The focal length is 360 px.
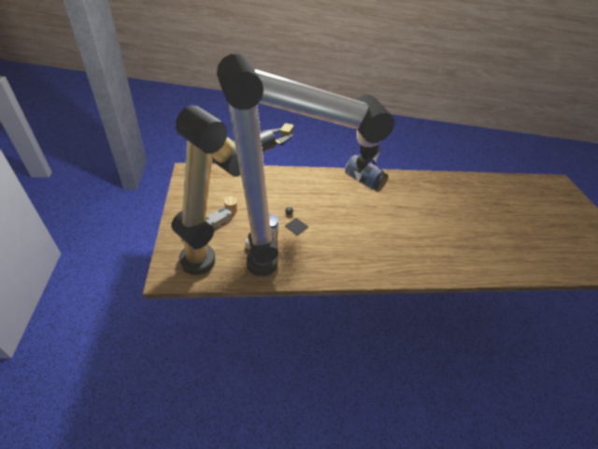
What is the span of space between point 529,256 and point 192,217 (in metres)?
1.29

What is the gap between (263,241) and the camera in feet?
3.67

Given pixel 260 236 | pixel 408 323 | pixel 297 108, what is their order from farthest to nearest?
pixel 408 323, pixel 260 236, pixel 297 108

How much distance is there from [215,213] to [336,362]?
93.1 centimetres

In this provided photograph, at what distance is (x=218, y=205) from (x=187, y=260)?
0.32m

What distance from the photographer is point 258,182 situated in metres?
0.94

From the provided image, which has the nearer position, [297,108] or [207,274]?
[297,108]

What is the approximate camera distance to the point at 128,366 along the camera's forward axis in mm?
1593

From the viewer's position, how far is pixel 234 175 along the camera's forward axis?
107.0 cm

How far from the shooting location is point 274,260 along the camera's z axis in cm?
122.6

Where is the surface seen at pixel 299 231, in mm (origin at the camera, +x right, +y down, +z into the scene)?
(2, 27, 1375)

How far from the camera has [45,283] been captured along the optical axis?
1.82 meters

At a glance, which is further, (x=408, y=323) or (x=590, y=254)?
(x=408, y=323)

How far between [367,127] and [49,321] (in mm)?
1743

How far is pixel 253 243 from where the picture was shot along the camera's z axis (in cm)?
114.5

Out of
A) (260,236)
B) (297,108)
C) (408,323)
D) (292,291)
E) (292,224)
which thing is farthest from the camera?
(408,323)

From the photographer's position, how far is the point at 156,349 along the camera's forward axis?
1659 millimetres

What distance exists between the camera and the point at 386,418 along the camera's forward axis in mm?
1555

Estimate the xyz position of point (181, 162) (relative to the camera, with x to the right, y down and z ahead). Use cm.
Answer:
(-86.8, -46.0, 263.9)

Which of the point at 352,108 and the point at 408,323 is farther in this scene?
the point at 408,323

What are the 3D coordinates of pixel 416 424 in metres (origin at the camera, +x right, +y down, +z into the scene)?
(0.510, 0.868, 1.552)

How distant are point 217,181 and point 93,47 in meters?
0.95

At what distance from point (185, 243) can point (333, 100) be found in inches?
25.02
